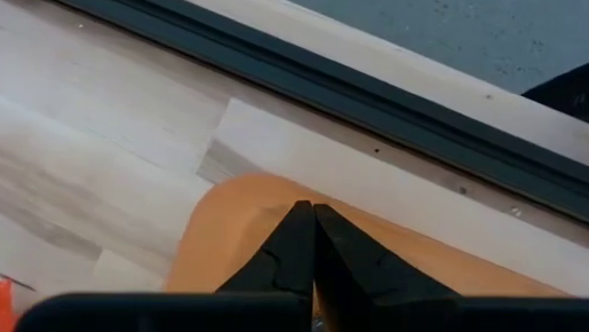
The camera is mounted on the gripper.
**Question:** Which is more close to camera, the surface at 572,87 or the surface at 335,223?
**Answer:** surface at 335,223

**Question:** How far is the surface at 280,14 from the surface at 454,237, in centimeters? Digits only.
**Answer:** 13.0

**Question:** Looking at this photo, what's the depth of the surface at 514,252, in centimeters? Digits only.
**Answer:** 16.9

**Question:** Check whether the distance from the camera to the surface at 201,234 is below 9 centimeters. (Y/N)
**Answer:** N

